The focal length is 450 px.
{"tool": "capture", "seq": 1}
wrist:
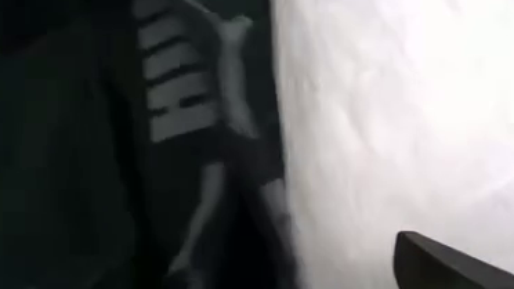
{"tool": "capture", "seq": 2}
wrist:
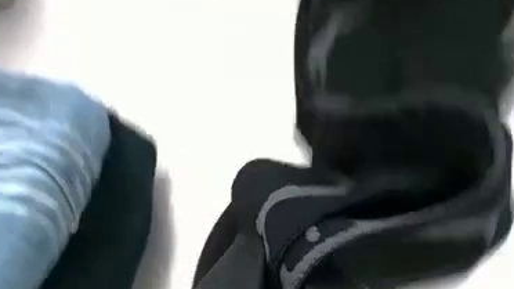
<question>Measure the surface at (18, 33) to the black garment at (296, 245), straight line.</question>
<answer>24.3 inches.</answer>
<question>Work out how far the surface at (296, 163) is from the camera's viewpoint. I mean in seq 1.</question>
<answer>5.3 inches.</answer>
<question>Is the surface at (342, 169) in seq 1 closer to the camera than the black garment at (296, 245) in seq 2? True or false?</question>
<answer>False.</answer>
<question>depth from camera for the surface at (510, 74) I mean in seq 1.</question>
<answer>5.6 inches.</answer>
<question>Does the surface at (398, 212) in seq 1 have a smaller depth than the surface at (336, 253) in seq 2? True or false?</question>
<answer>False.</answer>
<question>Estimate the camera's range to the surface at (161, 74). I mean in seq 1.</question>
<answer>5.6 inches.</answer>
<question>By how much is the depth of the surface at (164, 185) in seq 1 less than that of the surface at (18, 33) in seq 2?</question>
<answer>18.1 inches.</answer>
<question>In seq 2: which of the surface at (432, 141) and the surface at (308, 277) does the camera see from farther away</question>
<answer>The surface at (432, 141).</answer>
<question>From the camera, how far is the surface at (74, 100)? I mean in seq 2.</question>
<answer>13.9 inches.</answer>
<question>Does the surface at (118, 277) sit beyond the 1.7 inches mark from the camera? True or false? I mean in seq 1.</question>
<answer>True.</answer>
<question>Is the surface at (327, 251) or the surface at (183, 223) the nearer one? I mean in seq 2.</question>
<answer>The surface at (327, 251).</answer>
